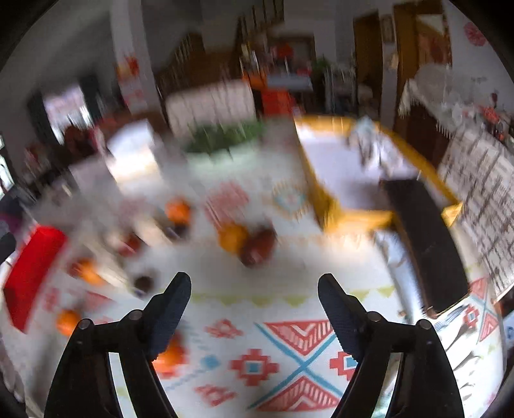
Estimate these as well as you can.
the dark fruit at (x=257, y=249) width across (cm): 3
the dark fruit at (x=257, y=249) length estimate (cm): 5
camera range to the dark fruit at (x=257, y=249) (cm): 18
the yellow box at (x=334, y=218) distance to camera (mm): 188
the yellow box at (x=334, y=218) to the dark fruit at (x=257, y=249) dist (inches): 3
